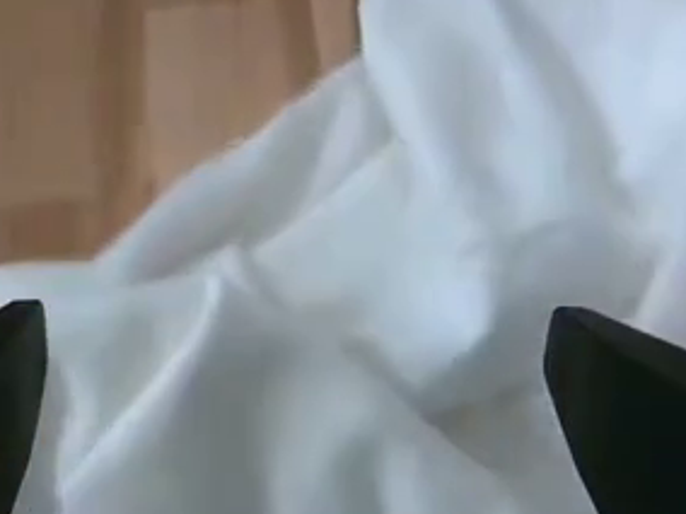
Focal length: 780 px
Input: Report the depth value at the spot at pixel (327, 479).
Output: Roughly 15.4 cm.
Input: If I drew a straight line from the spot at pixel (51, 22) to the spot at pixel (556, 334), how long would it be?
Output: Roughly 15.6 cm.
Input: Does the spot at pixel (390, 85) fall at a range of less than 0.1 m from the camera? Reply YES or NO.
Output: NO.
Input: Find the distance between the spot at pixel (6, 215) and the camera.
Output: Roughly 18.5 cm.
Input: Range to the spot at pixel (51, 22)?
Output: Roughly 19.9 cm.
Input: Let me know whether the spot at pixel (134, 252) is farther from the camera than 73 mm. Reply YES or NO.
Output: YES.
